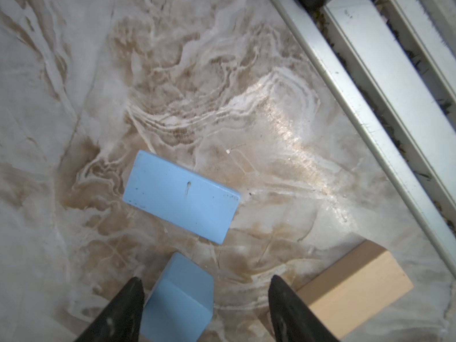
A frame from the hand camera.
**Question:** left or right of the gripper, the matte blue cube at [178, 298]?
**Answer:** left

